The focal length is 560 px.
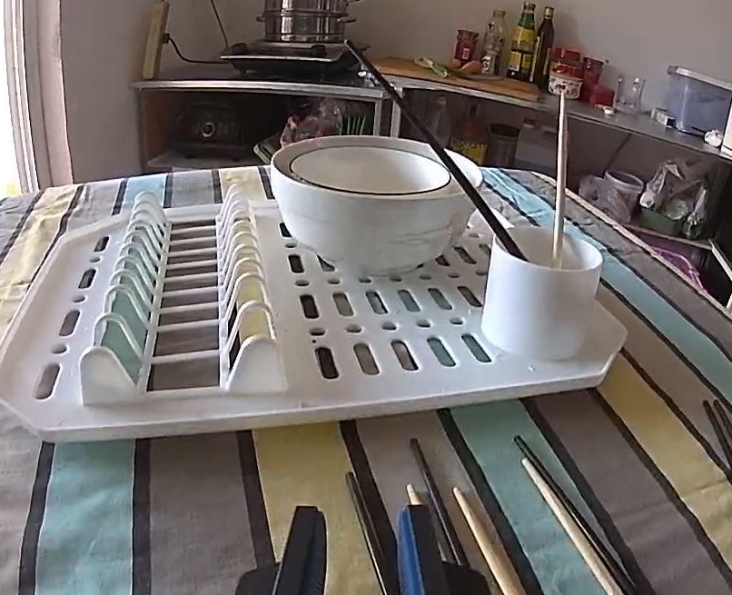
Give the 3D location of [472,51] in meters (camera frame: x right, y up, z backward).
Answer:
(0.324, 0.772, -1.593)

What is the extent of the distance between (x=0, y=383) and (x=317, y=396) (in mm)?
178

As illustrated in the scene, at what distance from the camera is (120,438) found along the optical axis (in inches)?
9.91

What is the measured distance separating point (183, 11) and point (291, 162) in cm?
144.6

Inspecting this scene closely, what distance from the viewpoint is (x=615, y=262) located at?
1.631 ft

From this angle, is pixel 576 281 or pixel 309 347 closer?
pixel 576 281

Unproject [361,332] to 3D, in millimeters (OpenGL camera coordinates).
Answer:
(-3, -22, -342)

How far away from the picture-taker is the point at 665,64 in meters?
1.457

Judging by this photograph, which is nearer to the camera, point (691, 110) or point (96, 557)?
point (96, 557)

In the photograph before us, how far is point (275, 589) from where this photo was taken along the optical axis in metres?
0.085

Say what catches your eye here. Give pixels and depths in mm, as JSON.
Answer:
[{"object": "white drying rack", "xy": [191, 398], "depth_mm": 270}]

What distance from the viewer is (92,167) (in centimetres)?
136.1

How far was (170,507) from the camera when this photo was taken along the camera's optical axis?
0.721 feet

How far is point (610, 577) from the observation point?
199mm

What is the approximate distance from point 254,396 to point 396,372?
79 mm

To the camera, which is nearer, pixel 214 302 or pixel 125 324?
pixel 125 324

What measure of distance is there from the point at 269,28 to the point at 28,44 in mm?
665

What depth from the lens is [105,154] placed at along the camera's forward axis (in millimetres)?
1399
